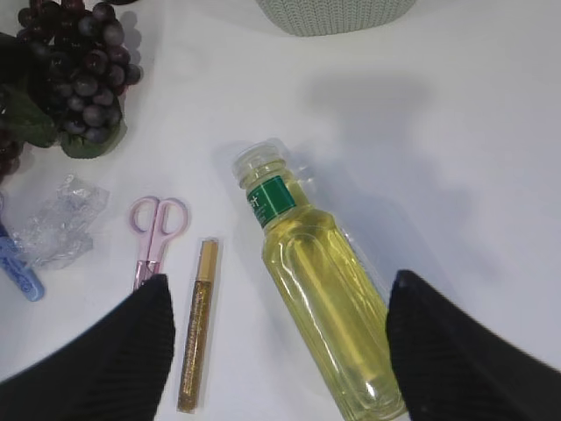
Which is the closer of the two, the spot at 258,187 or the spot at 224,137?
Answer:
the spot at 258,187
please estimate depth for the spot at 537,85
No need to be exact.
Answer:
Depth: 34 centimeters.
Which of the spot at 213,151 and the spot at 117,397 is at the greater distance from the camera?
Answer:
The spot at 213,151, it's more distant.
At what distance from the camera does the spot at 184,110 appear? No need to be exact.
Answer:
Approximately 39 centimeters.
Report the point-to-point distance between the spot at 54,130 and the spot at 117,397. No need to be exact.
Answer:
About 36 centimeters.
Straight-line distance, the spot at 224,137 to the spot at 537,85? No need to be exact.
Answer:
Around 26 centimeters.
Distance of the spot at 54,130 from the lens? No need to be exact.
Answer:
That's 38 centimeters.
